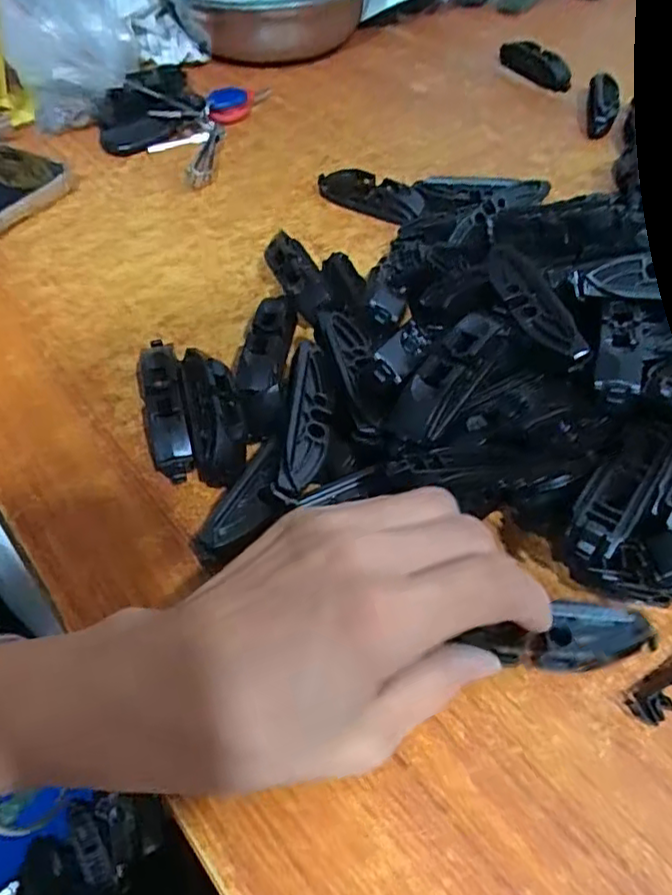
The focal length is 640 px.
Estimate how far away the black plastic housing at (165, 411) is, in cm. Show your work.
Endpoints: (154, 340), (174, 484)
Actual size: about 6.7 cm
Apparent size = sqrt((174 - 154)^2 + (484 - 340)^2) = 145 px
Depth = focal length * actual size / apparent size = 640 * 6.7 / 145 = 29.6 cm
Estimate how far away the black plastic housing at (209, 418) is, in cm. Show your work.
Endpoints: (202, 352), (226, 487)
Actual size: about 6.1 cm
Apparent size = sqrt((226 - 202)^2 + (487 - 352)^2) = 137 px
Depth = focal length * actual size / apparent size = 640 * 6.1 / 137 = 28.5 cm
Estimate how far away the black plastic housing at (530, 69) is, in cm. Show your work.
Endpoints: (500, 46), (571, 83)
Actual size: about 6.5 cm
Apparent size = sqrt((571 - 500)^2 + (83 - 46)^2) = 80 px
Depth = focal length * actual size / apparent size = 640 * 6.5 / 80 = 52.0 cm
